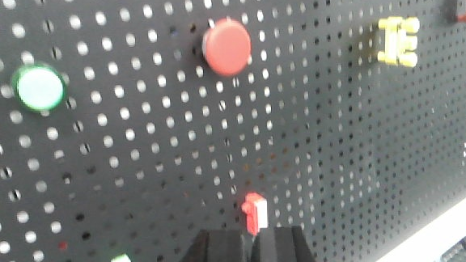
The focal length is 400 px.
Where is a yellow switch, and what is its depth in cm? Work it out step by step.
Location: (400, 45)
Endpoints: (398, 64), (399, 17)
Span in pixels = √((399 − 398)² + (64 − 17)²) = 47 px
True span ≈ 4.5 cm
Depth = focal length × true span / span in pixels = 400 × 4.5 / 47 = 38.3 cm
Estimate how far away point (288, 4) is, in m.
0.33
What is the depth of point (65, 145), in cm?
26.0
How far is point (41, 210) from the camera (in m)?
0.26
